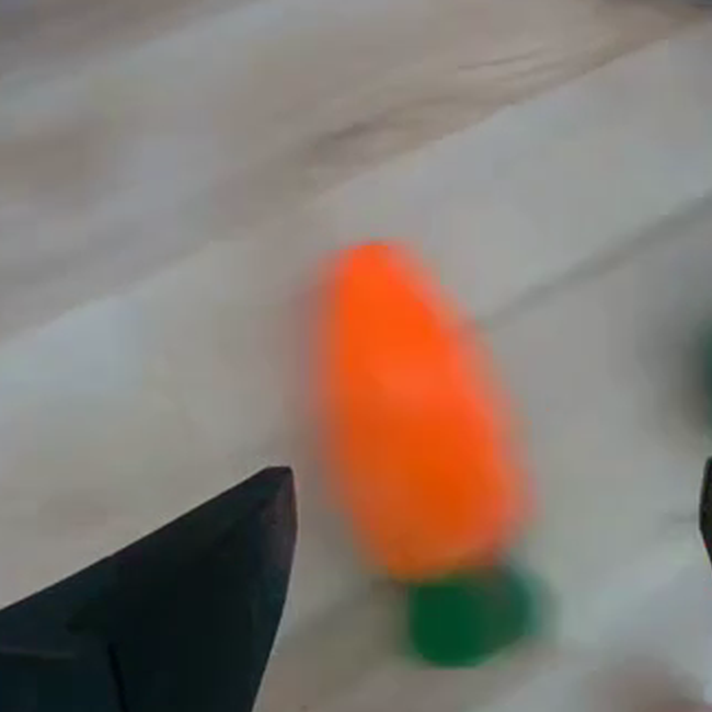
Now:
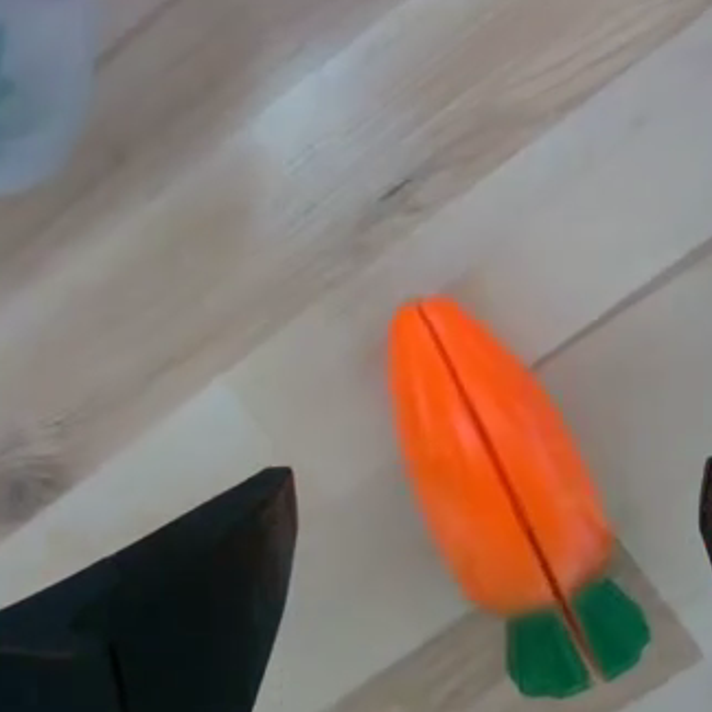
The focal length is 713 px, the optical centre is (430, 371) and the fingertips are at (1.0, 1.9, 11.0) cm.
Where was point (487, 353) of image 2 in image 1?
[440, 304]
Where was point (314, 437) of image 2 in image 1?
[214, 382]
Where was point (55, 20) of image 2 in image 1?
out of view
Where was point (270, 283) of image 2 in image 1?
[193, 201]
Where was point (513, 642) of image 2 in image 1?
[417, 611]
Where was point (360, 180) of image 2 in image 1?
[310, 116]
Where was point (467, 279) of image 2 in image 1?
[403, 238]
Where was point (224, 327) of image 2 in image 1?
[127, 240]
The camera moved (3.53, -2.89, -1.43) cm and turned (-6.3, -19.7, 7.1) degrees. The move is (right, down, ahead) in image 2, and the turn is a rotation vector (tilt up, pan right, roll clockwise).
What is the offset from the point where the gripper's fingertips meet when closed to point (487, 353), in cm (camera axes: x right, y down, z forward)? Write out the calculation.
Same point in image 1: (440, 304)
Lens distortion: small
Corrected for the turn = (440, 304) rotated by (6.3, 19.7, -7.1) degrees = (684, 199)
Parallax in x = 684 - 487 = 197 px
Pixels from centre = 684 - 430 = 254 px
Depth = (focal length * move right - pixels from centre * move ahead) / parallax = (713 * 3.53 - 254 * (-1.43)) / 197 = (2516.89 - (-363.22)) / 197 = 2880.11 / 197 = 14.6 cm
Right of the camera = (x - centre x) * depth / focal length = (487 - 430) * 14.6 / 713 = 1.2 cm
Down from the camera = (y - centre y) * depth / focal length = (353 - 371) * 14.6 / 713 = -0.4 cm
Offset = (right, down, depth) - fingertips = (1.2, -0.4, 14.6) - (1.0, 1.9, 11.0) = (0.2, -2.3, 3.6) cm
Between the fingers? no
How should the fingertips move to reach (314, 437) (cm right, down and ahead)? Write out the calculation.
Same point in image 1: (214, 382)
Lens distortion: small
Corrected for the turn = (214, 382) rotated by (6.3, 19.7, -7.1) degrees = (463, 315)
Parallax in x = 463 - 314 = 149 px
Pixels from centre = 463 - 430 = 33 px
Depth = (focal length * move right - pixels from centre * move ahead) / parallax = (713 * 3.53 - 33 * (-1.43)) / 149 = (2516.89 - (-47.19)) / 149 = 2564.08 / 149 = 17.2 cm
Right of the camera = (x - centre x) * depth / focal length = (314 - 430) * 17.2 / 713 = -2.8 cm
Down from the camera = (y - centre y) * depth / focal length = (437 - 371) * 17.2 / 713 = 1.6 cm
Offset = (right, down, depth) - fingertips = (-2.8, 1.6, 17.2) - (1.0, 1.9, 11.0) = (-3.8, -0.3, 6.2) cm
Between the fingers? no
